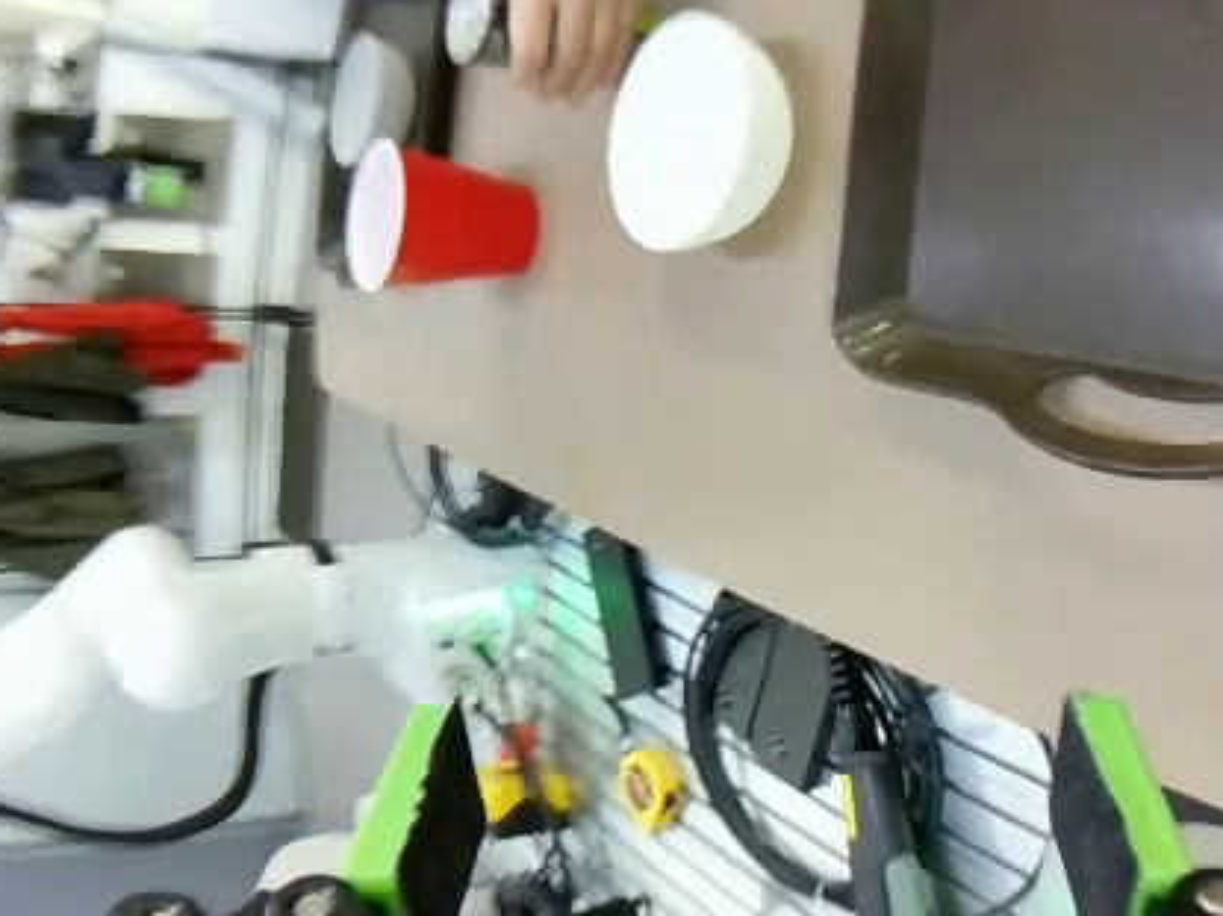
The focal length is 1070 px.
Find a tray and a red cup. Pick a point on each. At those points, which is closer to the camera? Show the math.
Tray: pixel (1218, 95), depth ≈ 32.4 cm
Red cup: pixel (425, 222), depth ≈ 63.8 cm
Comparison: 32.4 < 63.8
Answer: tray
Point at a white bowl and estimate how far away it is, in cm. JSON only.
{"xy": [699, 116], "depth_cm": 47.7}
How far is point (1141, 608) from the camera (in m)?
0.358
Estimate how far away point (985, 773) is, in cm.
58.9
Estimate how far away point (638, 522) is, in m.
0.609
